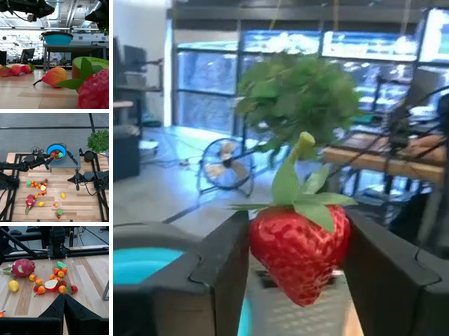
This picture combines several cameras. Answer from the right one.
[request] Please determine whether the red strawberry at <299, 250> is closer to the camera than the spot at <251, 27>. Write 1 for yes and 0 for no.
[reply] 1
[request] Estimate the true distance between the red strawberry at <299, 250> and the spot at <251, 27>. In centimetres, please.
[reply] Close to 487.0 cm.
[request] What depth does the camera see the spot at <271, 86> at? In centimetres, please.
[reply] Roughly 44.1 cm from the viewpoint.
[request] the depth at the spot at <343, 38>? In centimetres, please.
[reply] I'd say 386.2 cm.
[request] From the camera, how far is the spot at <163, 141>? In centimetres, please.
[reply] I'd say 470.0 cm.
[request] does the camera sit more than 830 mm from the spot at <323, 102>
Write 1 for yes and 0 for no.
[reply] 0
